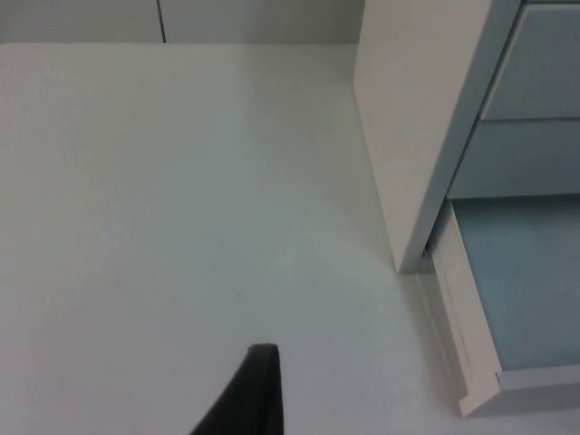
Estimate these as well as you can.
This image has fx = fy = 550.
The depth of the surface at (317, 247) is 483 millimetres.
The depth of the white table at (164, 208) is 500 millimetres.
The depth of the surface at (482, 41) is 289 millimetres.
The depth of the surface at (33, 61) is 617 millimetres.
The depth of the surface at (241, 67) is 630 millimetres.
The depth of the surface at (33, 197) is 501 millimetres.
